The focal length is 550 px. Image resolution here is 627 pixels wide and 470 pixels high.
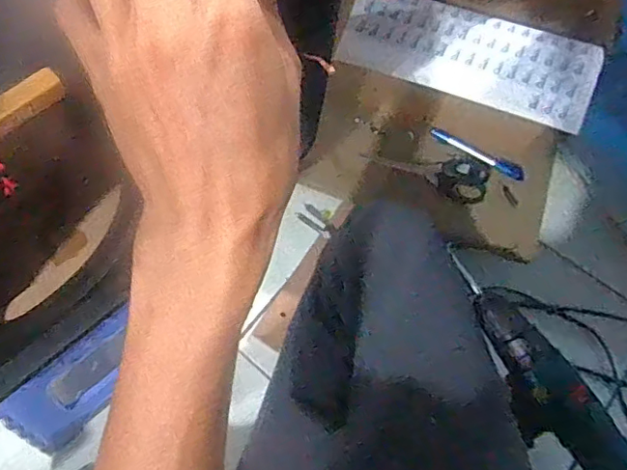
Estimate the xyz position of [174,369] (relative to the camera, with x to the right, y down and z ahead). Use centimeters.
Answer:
(-5.8, 5.6, 22.4)

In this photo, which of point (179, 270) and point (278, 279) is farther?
point (278, 279)

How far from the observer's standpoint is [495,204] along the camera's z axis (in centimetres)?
77.0

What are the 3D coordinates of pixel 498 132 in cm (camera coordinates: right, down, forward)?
(24.8, -14.3, 80.5)

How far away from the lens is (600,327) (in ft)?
2.666

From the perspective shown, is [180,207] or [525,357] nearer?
[180,207]

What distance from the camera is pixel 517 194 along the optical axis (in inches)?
30.67

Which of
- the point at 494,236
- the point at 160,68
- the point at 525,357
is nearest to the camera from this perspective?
the point at 160,68

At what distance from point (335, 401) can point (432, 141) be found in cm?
38.8

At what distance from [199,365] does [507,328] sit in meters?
0.432

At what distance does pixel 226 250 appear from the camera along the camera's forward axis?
0.209 metres

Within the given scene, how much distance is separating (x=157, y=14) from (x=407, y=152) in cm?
62.1

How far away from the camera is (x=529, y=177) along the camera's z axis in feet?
2.599

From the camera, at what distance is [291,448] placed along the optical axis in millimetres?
576

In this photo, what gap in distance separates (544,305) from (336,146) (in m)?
0.346

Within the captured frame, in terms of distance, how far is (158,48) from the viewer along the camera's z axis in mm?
172

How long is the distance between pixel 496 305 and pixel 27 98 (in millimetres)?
496

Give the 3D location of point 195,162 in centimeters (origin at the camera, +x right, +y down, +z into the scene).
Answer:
(-4.3, -2.7, 19.5)

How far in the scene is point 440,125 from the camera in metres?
0.793

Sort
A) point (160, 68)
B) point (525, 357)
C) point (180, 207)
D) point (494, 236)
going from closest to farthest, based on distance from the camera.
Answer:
1. point (160, 68)
2. point (180, 207)
3. point (525, 357)
4. point (494, 236)

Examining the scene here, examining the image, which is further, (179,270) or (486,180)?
(486,180)

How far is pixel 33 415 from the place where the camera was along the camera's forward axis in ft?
1.784

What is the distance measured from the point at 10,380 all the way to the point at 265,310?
391mm
